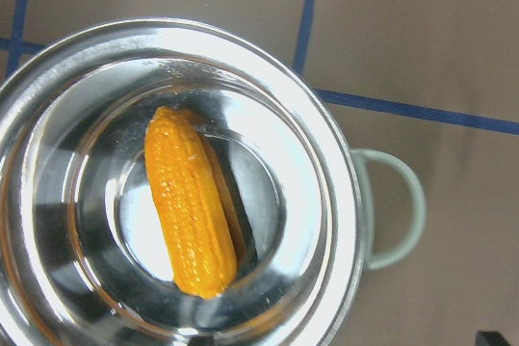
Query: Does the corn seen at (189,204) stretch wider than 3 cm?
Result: Yes
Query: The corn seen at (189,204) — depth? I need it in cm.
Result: 30.1 cm
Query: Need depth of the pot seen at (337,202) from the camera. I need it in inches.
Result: 10.0 in
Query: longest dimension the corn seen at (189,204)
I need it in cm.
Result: 13.5 cm
